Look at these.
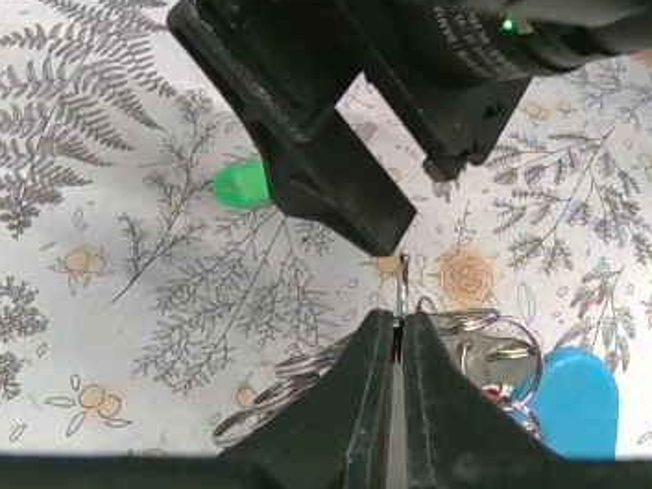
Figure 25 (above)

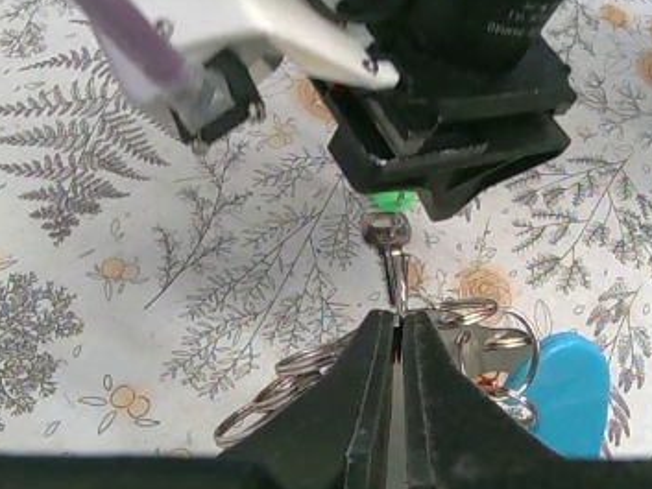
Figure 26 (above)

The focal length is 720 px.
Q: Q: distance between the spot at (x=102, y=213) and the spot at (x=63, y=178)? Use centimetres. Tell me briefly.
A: The distance is about 2.8 centimeters.
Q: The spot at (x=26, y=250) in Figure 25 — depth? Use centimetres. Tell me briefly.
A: Around 31.6 centimeters.
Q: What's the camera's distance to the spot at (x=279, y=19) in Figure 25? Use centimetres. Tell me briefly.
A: Close to 20.0 centimeters.
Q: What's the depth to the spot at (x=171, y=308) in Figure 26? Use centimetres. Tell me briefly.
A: Close to 32.2 centimeters.
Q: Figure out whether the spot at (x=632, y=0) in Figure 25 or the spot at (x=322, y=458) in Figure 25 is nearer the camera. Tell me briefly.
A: The spot at (x=322, y=458) in Figure 25, it seems.
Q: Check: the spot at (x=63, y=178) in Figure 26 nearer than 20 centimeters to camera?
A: No.
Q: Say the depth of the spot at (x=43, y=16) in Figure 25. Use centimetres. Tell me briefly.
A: I'd say 38.2 centimeters.
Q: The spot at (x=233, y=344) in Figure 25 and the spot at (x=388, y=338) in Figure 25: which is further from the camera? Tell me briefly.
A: I think the spot at (x=233, y=344) in Figure 25.
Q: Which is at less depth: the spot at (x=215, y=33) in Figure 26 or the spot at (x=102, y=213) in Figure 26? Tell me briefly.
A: The spot at (x=215, y=33) in Figure 26 is nearer.
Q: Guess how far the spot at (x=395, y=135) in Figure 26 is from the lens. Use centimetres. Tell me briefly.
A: Depth: 21.2 centimeters.
